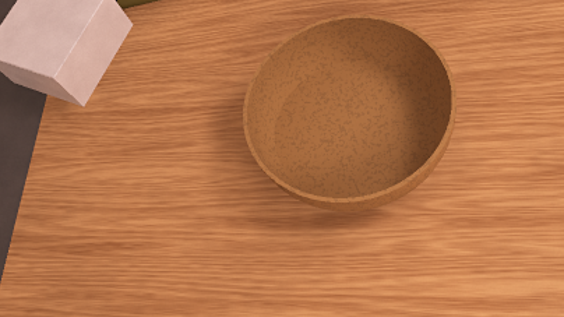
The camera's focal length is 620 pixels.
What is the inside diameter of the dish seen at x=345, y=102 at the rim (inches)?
5.5
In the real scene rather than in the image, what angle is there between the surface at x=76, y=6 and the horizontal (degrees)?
0
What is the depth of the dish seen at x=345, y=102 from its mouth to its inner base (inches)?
1.6
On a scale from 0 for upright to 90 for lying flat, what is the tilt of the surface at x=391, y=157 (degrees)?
90
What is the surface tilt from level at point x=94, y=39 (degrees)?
90
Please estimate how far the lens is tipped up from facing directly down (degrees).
28
